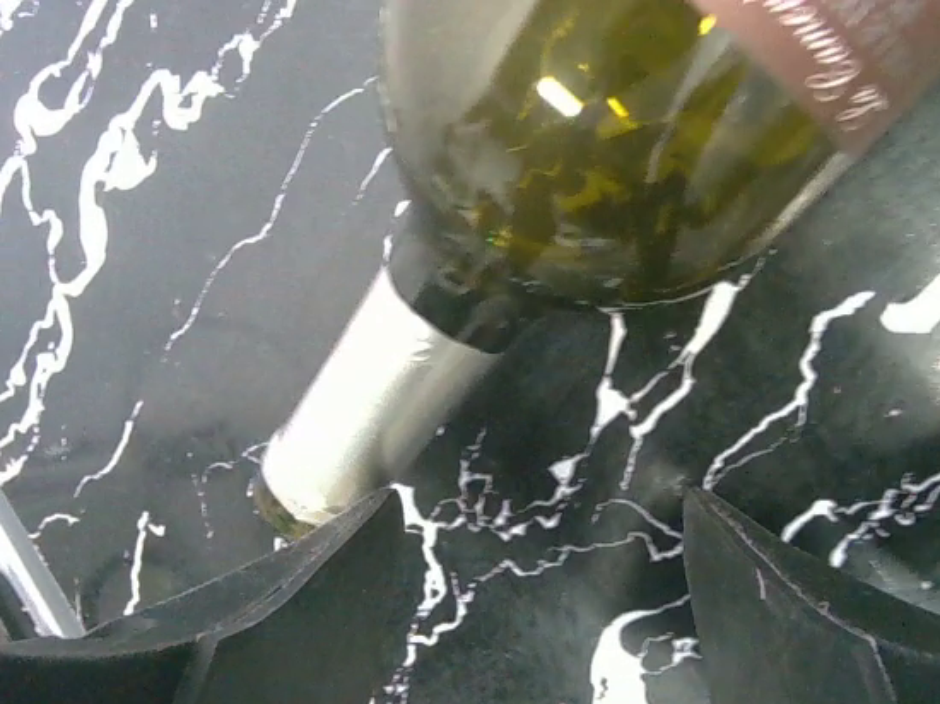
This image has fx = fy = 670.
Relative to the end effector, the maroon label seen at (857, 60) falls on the right.
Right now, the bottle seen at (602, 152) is 0.084 m from the gripper tips.
